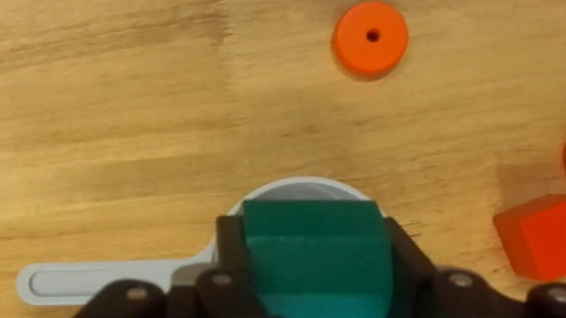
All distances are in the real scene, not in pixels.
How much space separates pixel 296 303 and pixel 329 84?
179 millimetres

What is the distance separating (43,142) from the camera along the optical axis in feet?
0.965

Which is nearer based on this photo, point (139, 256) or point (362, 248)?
point (362, 248)

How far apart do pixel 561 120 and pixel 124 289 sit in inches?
10.91

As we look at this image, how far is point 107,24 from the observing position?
30.0 cm

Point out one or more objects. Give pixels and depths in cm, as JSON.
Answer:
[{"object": "grey measuring cup", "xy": [66, 284], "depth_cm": 23.8}, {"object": "green block", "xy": [316, 262], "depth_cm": 15.3}]

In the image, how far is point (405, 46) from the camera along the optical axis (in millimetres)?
305

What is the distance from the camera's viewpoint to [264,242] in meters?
0.154

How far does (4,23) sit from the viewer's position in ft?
0.967

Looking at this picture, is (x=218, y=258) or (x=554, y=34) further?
(x=554, y=34)

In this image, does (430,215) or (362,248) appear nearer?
(362,248)

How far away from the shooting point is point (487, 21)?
1.051 feet

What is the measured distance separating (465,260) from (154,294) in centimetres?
23.5

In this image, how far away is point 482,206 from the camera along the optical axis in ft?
1.037

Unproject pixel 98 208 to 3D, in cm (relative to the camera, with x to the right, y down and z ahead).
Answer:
(-10.0, 2.7, 29.6)

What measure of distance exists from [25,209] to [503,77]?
0.264 m

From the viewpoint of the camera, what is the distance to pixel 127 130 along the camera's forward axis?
29.9 cm

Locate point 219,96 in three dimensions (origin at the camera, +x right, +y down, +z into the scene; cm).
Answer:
(-3.4, -3.4, 30.5)
